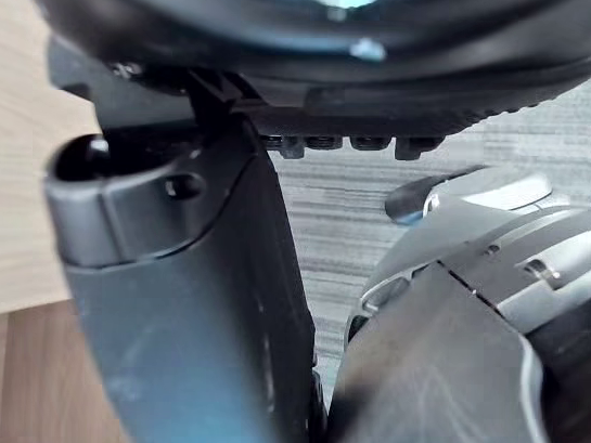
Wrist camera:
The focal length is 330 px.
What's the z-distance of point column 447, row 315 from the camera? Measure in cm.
8.9 centimetres
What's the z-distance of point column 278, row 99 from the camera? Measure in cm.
6.1 centimetres
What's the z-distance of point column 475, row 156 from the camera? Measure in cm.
51.0 centimetres
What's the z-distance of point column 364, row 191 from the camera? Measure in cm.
56.8 centimetres
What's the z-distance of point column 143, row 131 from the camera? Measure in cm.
5.3 centimetres
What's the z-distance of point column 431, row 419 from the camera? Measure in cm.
6.6 centimetres
